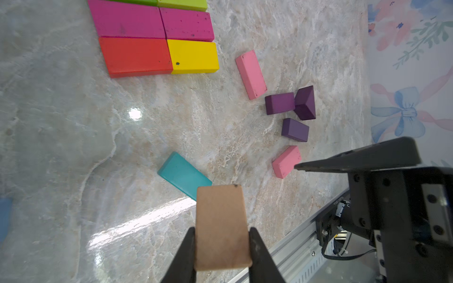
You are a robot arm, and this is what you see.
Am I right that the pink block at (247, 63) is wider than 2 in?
No.
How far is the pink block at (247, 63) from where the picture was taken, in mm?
225 mm.
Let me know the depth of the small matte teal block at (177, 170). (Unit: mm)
178 mm.
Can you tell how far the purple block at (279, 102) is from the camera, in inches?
10.4 in.
